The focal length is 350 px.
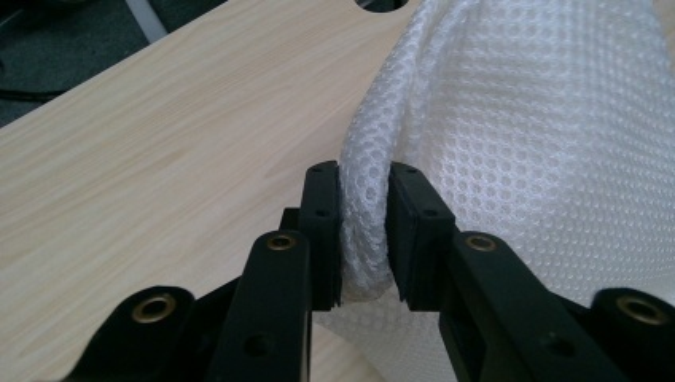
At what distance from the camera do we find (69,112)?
0.27 m

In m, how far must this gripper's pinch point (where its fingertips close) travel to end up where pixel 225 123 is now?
0.18

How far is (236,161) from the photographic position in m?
0.24

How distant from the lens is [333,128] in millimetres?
247

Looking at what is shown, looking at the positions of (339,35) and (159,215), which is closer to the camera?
(159,215)

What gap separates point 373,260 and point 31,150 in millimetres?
302

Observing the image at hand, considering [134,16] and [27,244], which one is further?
[134,16]

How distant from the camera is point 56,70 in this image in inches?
45.29

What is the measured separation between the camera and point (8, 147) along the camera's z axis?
0.27 m

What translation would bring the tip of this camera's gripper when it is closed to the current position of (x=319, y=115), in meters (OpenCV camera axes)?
(-0.023, -0.057, 0.141)

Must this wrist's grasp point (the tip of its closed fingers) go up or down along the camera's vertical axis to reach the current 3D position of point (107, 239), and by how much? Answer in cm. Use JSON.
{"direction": "down", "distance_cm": 3.0}

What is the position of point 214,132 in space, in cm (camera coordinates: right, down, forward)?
(-9.1, -4.3, 25.4)

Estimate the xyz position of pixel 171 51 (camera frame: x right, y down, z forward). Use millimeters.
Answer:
(-141, -118, 291)

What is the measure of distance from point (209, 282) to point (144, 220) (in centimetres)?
6.6

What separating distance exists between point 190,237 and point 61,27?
1478 mm

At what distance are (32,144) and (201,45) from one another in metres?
0.15

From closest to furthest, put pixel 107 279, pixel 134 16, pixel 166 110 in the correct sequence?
pixel 107 279 < pixel 166 110 < pixel 134 16

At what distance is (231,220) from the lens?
0.740ft

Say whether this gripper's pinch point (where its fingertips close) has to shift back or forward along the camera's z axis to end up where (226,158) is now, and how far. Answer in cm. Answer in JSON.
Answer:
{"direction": "forward", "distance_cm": 13.3}

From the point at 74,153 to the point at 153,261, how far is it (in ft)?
0.38

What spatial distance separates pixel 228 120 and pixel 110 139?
9.2 centimetres

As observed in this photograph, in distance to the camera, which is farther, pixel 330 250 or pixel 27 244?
pixel 27 244

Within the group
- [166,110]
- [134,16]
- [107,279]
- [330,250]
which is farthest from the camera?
[134,16]

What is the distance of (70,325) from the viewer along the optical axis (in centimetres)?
20.8

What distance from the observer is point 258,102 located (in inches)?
10.30

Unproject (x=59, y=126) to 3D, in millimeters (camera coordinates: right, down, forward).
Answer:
(-219, -51, 270)

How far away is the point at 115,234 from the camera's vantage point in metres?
0.23
